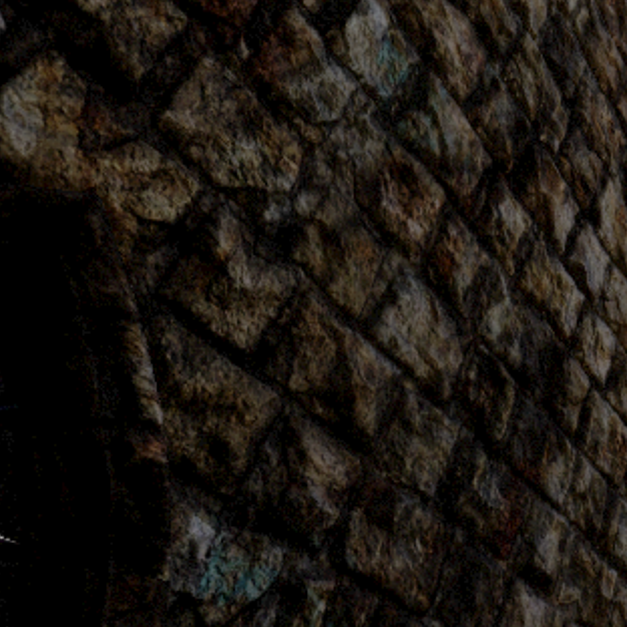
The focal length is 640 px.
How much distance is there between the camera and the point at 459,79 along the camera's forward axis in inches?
139

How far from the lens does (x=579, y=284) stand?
4030 millimetres

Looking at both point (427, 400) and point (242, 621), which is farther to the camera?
point (427, 400)

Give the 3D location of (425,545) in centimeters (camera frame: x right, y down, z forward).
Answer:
(51, 107, 283)

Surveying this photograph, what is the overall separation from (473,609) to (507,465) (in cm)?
78

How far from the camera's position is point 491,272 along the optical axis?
11.4 ft

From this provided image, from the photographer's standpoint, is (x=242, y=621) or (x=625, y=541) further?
(x=625, y=541)

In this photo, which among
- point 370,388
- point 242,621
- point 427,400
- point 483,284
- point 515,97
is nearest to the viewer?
point 242,621

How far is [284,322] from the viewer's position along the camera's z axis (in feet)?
8.58

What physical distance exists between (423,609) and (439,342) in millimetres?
1277

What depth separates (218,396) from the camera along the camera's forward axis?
2.39 meters

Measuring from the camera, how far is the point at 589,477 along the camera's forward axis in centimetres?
375

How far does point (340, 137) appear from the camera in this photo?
2.95 metres

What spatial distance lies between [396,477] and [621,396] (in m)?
2.22

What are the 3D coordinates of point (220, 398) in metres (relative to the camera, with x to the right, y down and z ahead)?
(-0.33, 0.32, 2.40)

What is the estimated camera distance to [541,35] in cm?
409

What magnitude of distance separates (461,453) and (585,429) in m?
1.23

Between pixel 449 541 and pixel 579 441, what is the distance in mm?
1344

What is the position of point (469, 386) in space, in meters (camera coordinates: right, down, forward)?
(0.80, 0.37, 3.22)

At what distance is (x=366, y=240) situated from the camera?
295cm

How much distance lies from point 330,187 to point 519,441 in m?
1.68

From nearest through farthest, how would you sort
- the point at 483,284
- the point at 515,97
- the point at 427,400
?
the point at 427,400, the point at 483,284, the point at 515,97
